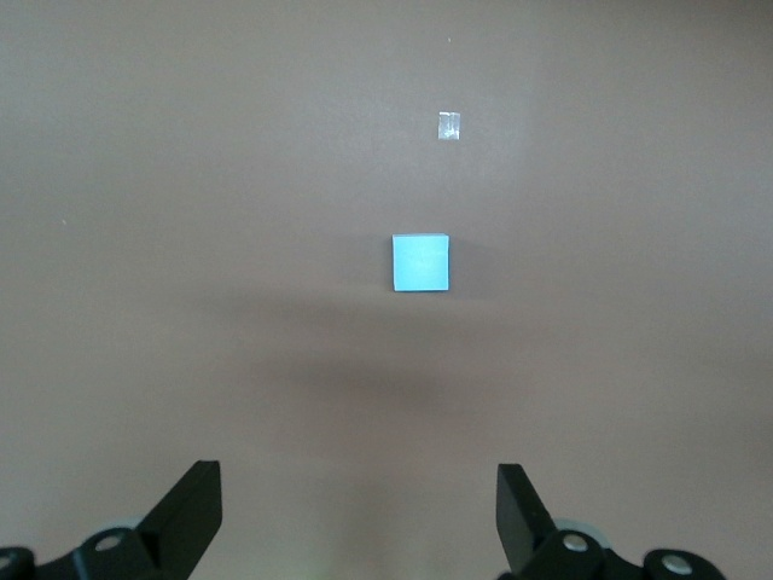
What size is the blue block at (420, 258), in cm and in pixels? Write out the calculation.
Actual size ~ 6.3 cm
Opposite edges: (420, 235), (420, 291)
Size in the image = 291 - 235 = 56 px
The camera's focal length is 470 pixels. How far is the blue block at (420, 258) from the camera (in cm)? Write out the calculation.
Distance = focal length * actual size / size in the image = 470 * 6.3 / 56 = 52.9 cm
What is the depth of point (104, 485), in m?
0.634
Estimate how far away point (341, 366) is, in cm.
60.0
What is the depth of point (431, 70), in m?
0.530
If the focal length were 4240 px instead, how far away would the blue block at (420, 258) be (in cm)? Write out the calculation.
Distance = focal length * actual size / size in the image = 4240 * 6.3 / 56 = 477.0 cm
